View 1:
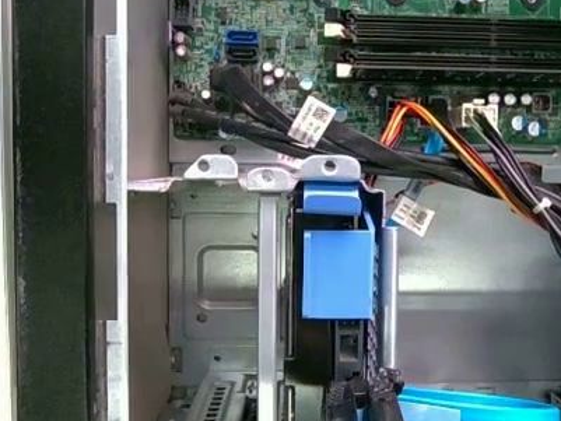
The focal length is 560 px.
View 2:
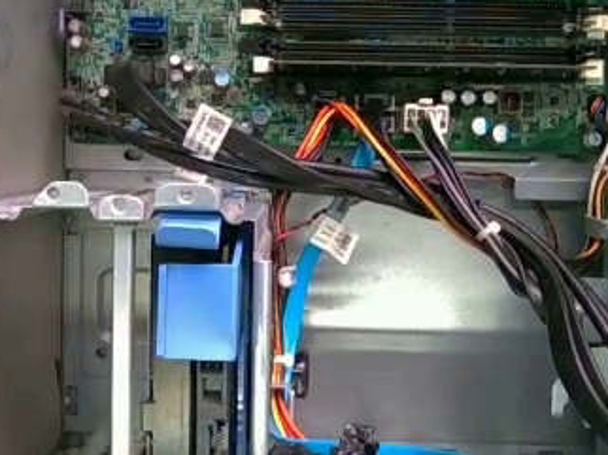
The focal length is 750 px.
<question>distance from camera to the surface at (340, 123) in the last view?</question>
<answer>It's 0.335 m away.</answer>
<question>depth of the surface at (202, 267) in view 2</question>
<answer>0.202 m.</answer>
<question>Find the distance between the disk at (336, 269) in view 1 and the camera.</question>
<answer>Depth: 0.162 m.</answer>
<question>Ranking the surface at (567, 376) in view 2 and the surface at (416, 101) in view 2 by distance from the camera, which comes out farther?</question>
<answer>The surface at (416, 101) in view 2, I'd say.</answer>
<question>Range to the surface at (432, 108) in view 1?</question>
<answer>It's 0.284 m away.</answer>
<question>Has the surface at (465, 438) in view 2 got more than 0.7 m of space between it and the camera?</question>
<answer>no</answer>
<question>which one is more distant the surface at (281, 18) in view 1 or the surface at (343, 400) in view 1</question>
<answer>The surface at (281, 18) in view 1 is the farther one.</answer>
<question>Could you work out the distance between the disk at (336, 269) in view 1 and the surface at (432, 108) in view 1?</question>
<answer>About 0.155 m.</answer>
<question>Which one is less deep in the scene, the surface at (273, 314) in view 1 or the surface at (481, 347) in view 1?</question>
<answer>The surface at (273, 314) in view 1, by the look of it.</answer>
